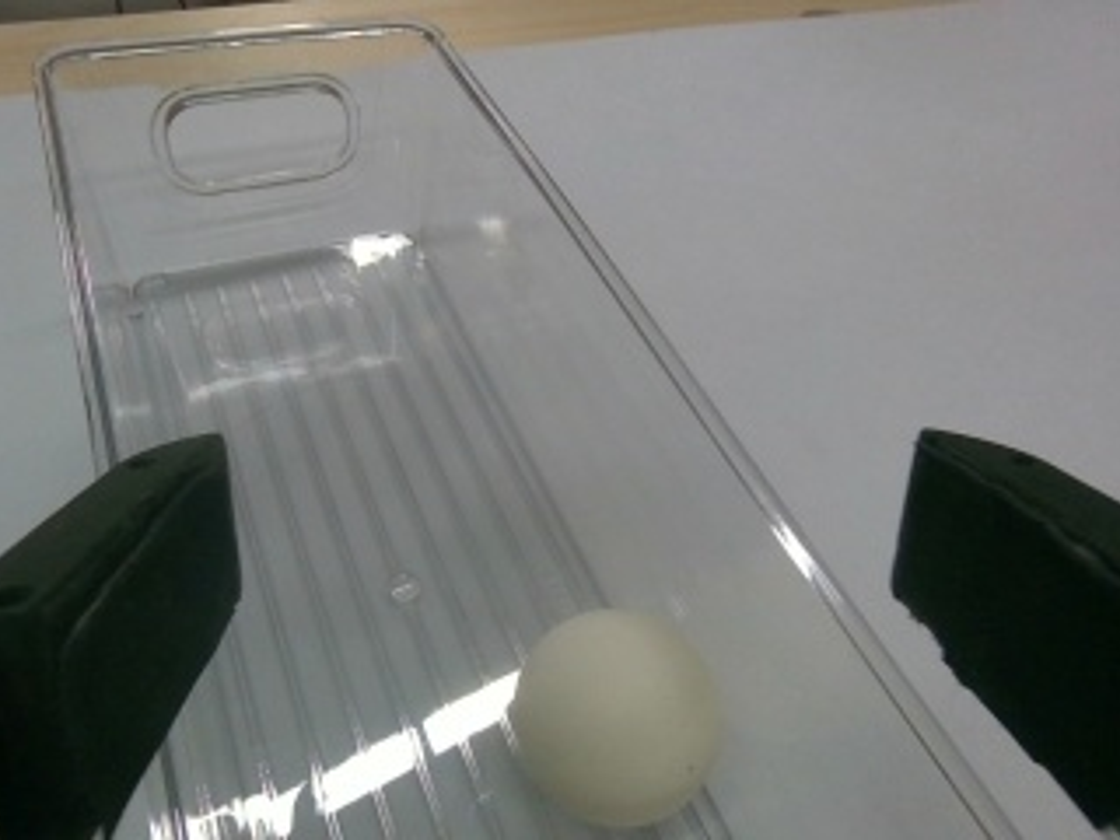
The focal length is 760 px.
Operator: the ball how wide
Say it as you would aloud.
Robot: Four centimetres
